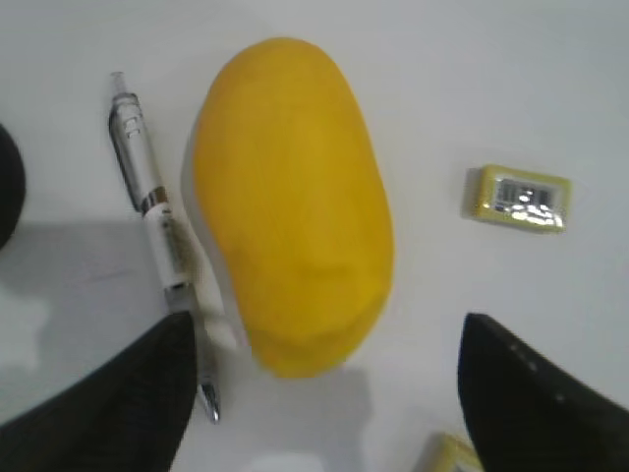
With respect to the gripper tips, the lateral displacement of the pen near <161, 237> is 6.3 cm left.
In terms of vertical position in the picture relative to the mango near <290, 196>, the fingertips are further down.
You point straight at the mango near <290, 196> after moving 1.0 cm left and 2.4 cm up.
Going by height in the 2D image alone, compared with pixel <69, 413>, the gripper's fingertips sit higher.
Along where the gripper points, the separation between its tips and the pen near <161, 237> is 7.5 cm.
